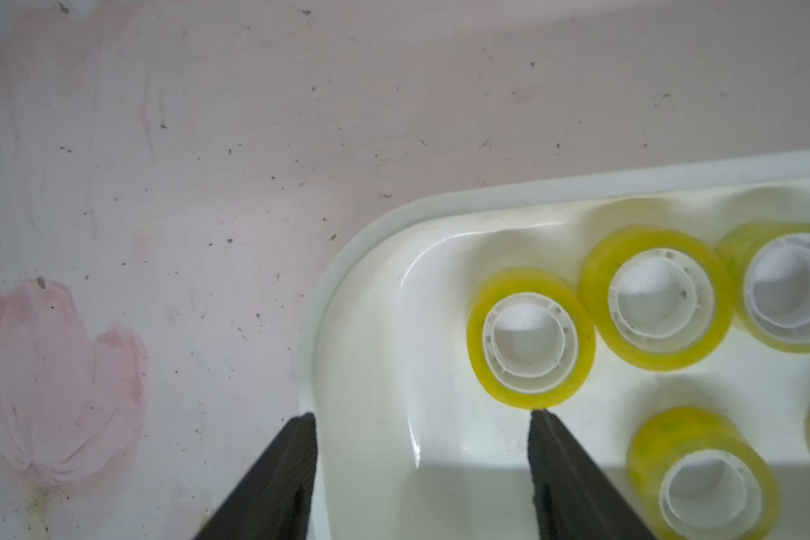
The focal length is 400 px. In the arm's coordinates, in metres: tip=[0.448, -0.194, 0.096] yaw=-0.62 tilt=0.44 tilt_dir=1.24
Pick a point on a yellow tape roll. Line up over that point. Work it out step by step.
Yellow tape roll: pixel (705, 484)
Spot straight below the gripper: (447, 328)
Gap right in the picture ≈ 0.107 m
Gap up in the picture ≈ -0.059 m
Picture right, in the arm's axes = (cos(yaw), sin(yaw)) = (cos(-0.62), sin(-0.62)) = (0.814, -0.581)
Picture up, in the arm's axes = (-sin(yaw), cos(yaw)) = (0.581, 0.814)
Move = gap right × picture right + gap up × picture up = 0.107 × (0.814, -0.581) + (-0.059) × (0.581, 0.814) = (0.053, -0.110) m
Goal = tip + move = (0.448, -0.194) + (0.053, -0.110) = (0.501, -0.304) m
Distance to move = √(0.053² + (-0.110)²) = 0.122 m
Lined up already (within 0.02 m)? 0.122 ≥ 0.02, so no
